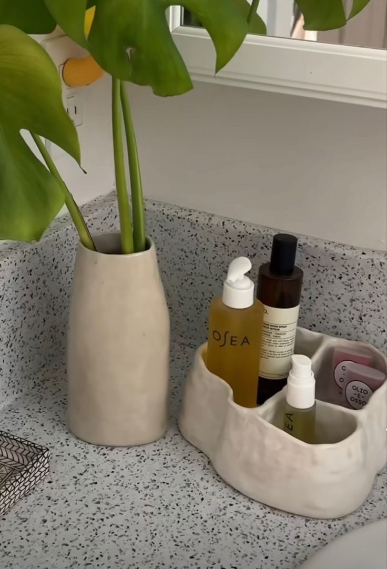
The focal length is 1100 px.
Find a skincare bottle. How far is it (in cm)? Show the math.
Position in the image: (277, 313)
Endpoints: (271, 395), (284, 233)
Size in pixels = sqrt((284 - 271)^2 + (395 - 233)^2) = 163 px
True size ≈ 14.5 cm
Distance = focal length * true size / size in pixels = 1100 * 14.5 / 163 = 97.9 cm
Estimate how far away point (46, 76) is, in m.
0.773
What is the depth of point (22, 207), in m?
0.793
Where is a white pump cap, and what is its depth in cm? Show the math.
Position in the image: (301, 383)
Endpoints: (301, 355), (301, 408)
Size in pixels = 408 - 355 = 53 px
True size ≈ 4.5 cm
Distance = focal length * true size / size in pixels = 1100 * 4.5 / 53 = 93.4 cm
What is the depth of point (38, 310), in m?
1.062
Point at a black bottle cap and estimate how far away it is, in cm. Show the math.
Position in the image: (283, 254)
Endpoints: (281, 274), (285, 233)
Size in pixels = sqrt((285 - 281)^2 + (274 - 233)^2) = 41 px
True size ≈ 3.6 cm
Distance = focal length * true size / size in pixels = 1100 * 3.6 / 41 = 96.6 cm
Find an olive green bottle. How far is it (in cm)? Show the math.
Position in the image: (301, 401)
Endpoints: (301, 355), (301, 439)
Size in pixels = 439 - 355 = 84 px
True size ≈ 7.1 cm
Distance = focal length * true size / size in pixels = 1100 * 7.1 / 84 = 93.0 cm
